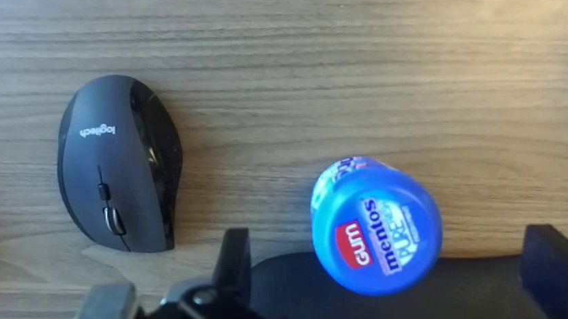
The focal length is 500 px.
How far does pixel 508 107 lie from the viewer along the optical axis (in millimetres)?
298

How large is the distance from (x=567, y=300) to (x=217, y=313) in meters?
0.095

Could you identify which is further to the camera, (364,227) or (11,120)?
(11,120)

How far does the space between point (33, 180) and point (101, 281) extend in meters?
0.077

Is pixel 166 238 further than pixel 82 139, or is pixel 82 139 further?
pixel 166 238

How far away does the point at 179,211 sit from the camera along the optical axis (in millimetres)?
315

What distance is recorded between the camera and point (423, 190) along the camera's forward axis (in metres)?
0.209

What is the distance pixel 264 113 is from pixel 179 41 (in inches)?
2.62

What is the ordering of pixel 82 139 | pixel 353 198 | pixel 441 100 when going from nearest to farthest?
1. pixel 353 198
2. pixel 82 139
3. pixel 441 100

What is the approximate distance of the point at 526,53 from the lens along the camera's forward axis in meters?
0.295

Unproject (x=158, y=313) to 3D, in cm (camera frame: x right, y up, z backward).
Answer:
(-3.0, -3.6, -11.6)

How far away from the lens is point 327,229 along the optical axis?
0.679ft

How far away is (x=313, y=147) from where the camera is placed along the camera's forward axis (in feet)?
1.008

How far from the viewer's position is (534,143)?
0.298 metres

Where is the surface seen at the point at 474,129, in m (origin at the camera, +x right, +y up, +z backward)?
(0.115, 0.018, -0.300)

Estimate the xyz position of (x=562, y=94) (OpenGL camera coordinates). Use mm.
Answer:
(165, 38, -295)

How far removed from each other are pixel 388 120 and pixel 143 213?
0.507 feet

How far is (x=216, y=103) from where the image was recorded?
1.016 ft

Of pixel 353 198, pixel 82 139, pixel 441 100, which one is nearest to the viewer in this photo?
pixel 353 198

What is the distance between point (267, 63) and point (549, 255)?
205 mm

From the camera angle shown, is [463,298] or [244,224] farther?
[244,224]

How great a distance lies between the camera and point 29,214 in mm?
322

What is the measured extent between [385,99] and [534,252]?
16.6cm
